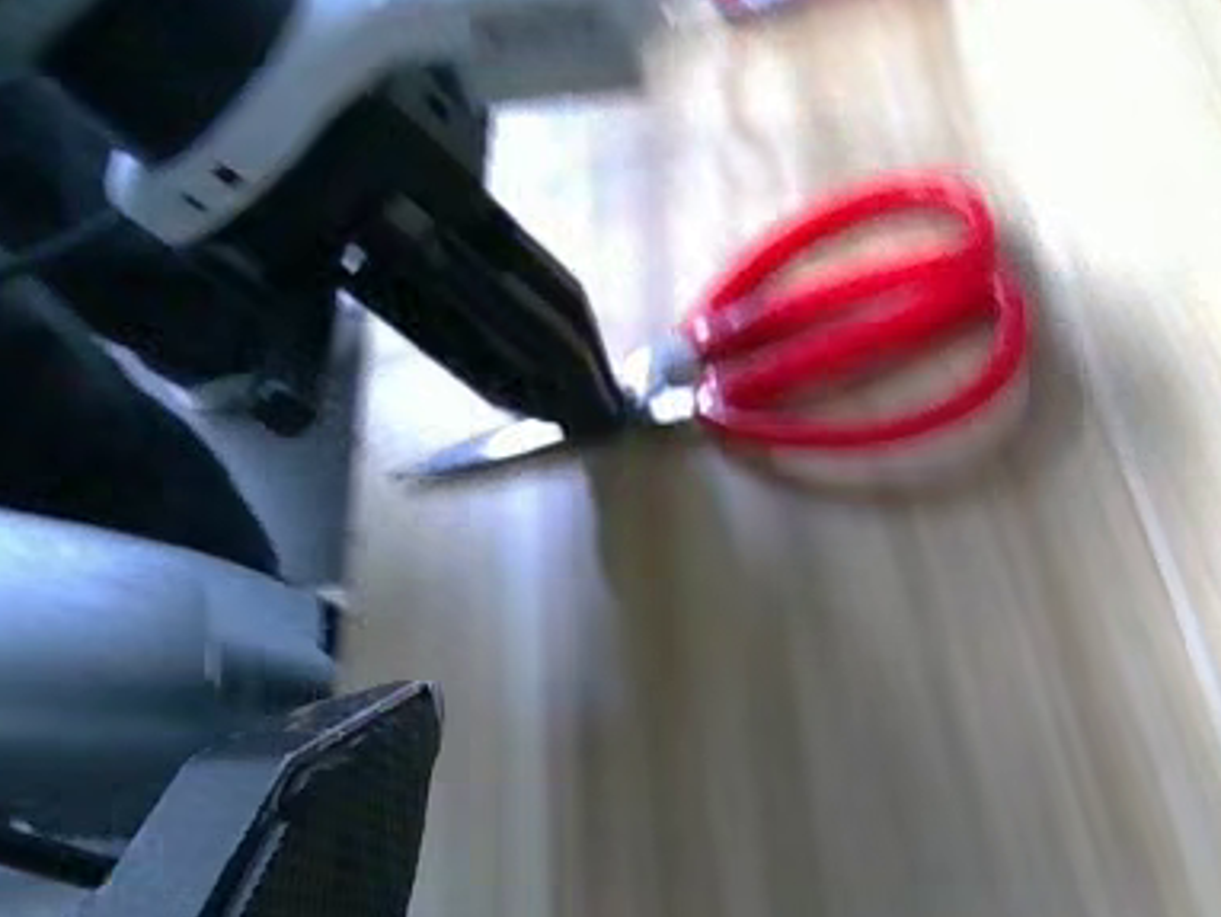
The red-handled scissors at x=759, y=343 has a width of 10 cm.
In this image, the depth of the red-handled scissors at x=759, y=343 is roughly 32 cm.
